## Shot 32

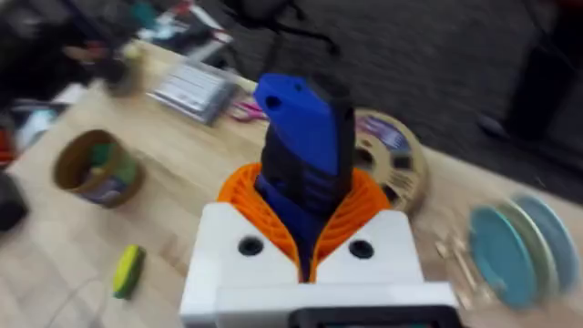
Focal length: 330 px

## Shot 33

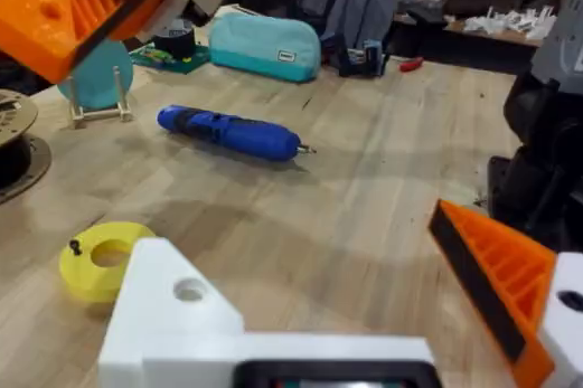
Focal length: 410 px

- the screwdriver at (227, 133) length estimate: 8.4 in
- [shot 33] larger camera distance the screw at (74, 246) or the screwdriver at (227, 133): the screwdriver
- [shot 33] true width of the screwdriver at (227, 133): 1.8 in
